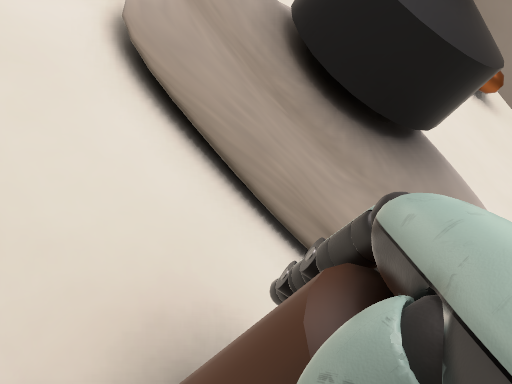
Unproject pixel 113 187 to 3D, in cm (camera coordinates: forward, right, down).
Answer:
(26.2, -7.9, -0.2)

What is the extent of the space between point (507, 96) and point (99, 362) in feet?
4.548

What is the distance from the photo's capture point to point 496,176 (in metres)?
0.602

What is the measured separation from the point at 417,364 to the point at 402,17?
0.292 metres

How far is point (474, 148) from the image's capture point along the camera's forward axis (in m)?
0.621

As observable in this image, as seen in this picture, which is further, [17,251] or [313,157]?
[313,157]

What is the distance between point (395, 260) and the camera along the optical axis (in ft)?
0.349

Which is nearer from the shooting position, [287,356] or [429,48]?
[287,356]

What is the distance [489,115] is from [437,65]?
48.3 centimetres

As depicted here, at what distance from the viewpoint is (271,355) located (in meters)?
0.133

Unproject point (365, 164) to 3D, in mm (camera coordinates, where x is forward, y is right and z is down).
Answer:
(356, 82, -21)

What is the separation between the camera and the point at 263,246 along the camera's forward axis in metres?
0.298

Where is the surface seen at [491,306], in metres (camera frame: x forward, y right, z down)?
(0.072, 0.036, 0.017)

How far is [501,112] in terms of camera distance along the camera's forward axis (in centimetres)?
80.3

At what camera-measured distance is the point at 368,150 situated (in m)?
0.367

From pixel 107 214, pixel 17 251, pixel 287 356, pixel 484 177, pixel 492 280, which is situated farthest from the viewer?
pixel 484 177

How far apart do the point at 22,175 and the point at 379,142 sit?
0.262 meters

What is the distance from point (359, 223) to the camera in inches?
5.79

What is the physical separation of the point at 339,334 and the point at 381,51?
0.286 metres

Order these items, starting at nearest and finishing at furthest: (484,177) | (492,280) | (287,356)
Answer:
(492,280), (287,356), (484,177)

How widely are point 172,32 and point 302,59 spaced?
4.32 inches

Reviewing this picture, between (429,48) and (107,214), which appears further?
(429,48)

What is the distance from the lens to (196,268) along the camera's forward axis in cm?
26.0
